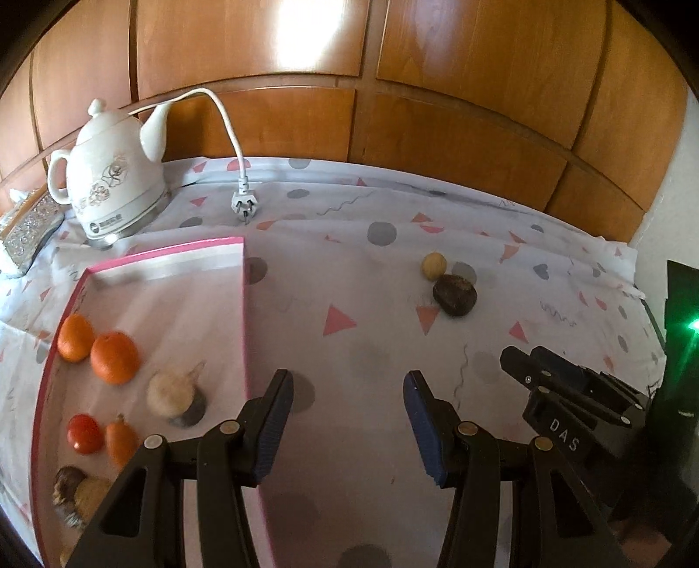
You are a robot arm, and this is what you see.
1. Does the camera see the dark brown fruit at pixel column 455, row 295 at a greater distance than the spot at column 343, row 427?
Yes
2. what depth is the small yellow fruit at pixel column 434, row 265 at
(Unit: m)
0.248 m or so.
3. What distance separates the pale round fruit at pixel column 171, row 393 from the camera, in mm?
The camera is 124 mm from the pale round fruit at pixel column 171, row 393.
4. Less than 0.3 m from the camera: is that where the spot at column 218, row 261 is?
Yes
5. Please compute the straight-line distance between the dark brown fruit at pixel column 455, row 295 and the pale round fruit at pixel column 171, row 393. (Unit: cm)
About 22.6 cm, straight-line.
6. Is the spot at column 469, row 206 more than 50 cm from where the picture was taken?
No
